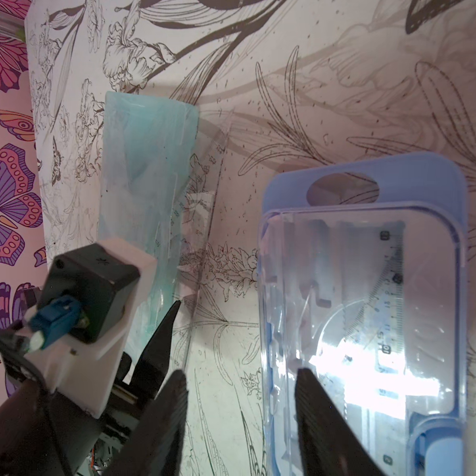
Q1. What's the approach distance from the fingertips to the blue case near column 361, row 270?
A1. 0.051 m more.

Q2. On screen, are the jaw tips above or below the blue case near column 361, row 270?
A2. In the image, the jaw tips are below the blue case near column 361, row 270.

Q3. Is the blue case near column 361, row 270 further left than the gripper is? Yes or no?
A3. no

